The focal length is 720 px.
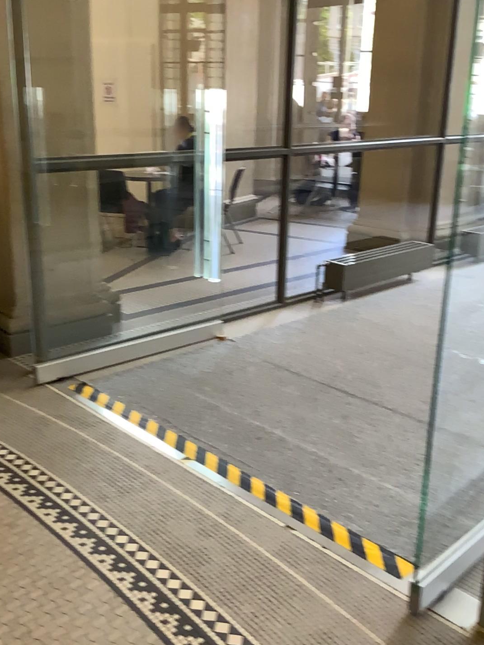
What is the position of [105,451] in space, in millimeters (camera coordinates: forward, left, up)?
(3201, 604, -573)

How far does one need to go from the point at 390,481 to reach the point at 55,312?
249 centimetres

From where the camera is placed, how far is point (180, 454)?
3.17 metres

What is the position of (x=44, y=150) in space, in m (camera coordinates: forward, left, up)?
(4.16, 1.14, 1.00)

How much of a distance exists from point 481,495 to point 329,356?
1650 mm

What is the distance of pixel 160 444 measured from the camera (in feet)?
10.7

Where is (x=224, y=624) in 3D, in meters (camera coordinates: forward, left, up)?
(2.17, 0.05, -0.91)

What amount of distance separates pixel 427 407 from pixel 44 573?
2.14 meters

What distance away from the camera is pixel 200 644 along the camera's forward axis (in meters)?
2.09

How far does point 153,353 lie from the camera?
4.46m

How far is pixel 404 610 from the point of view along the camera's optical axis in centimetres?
224

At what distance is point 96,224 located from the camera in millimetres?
4836

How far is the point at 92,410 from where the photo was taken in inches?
141

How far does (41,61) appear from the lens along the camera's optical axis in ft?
13.3

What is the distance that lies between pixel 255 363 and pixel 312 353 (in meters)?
0.40

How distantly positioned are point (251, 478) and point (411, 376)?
1.49m

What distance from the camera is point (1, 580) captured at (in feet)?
7.67
